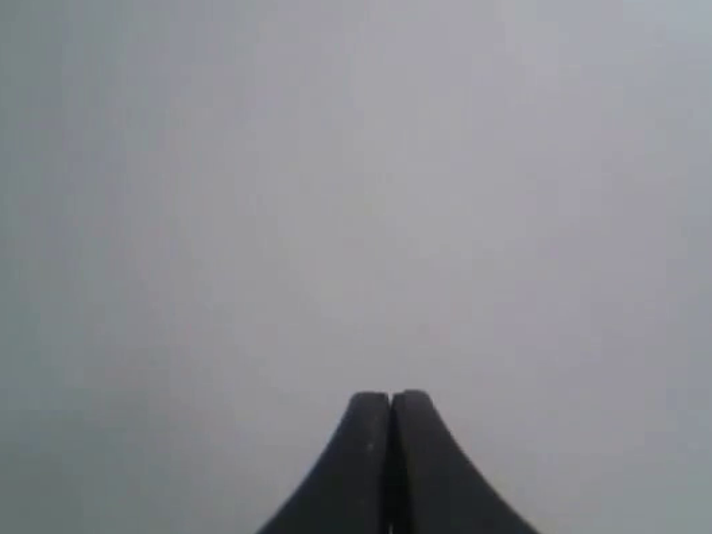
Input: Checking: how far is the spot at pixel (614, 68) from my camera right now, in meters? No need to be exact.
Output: 0.39 meters
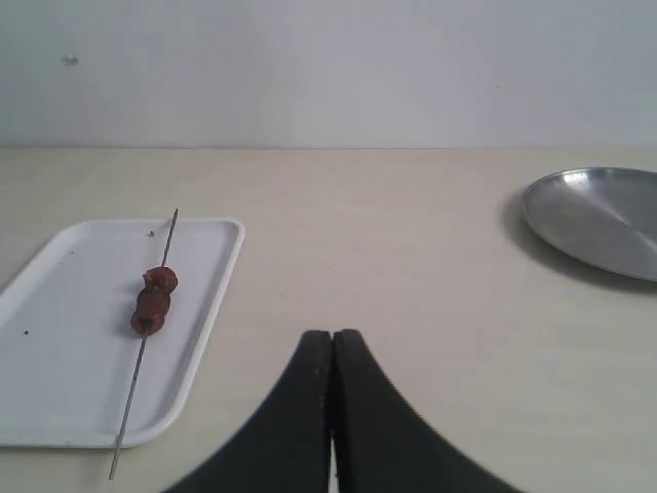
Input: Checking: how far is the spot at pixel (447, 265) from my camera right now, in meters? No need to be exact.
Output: 0.45 meters
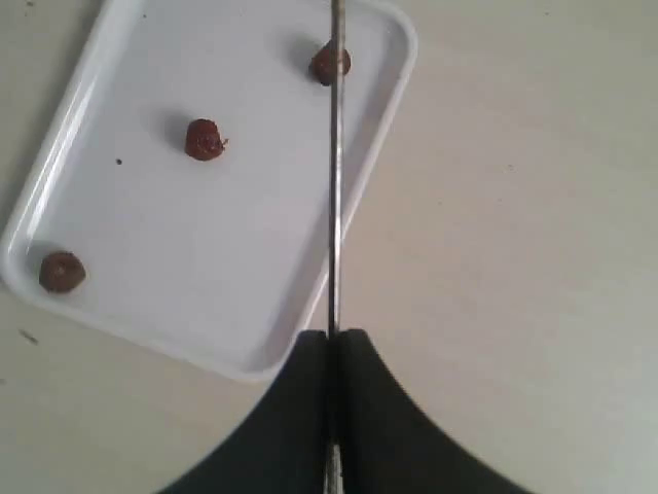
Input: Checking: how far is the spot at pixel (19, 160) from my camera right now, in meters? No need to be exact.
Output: 0.33 meters
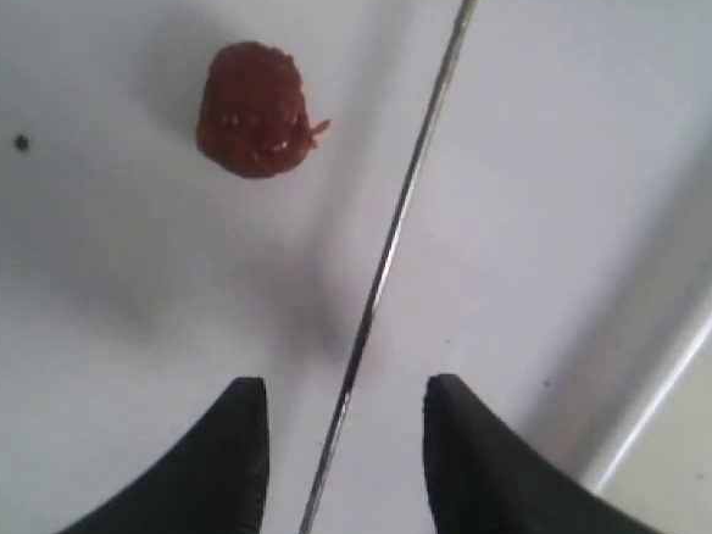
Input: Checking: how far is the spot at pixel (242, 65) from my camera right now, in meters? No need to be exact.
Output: 0.11 meters
